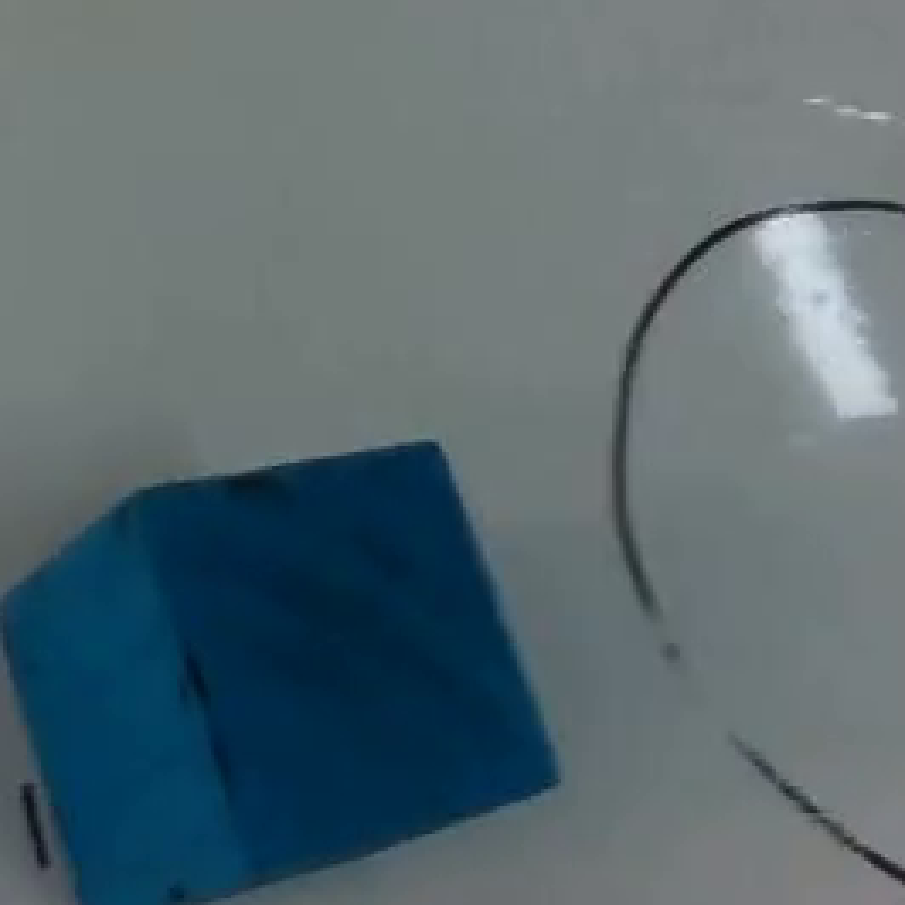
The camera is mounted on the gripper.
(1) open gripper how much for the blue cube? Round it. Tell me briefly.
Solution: About 0.07m across.
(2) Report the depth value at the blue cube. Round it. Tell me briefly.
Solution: Roughly 0.26m.
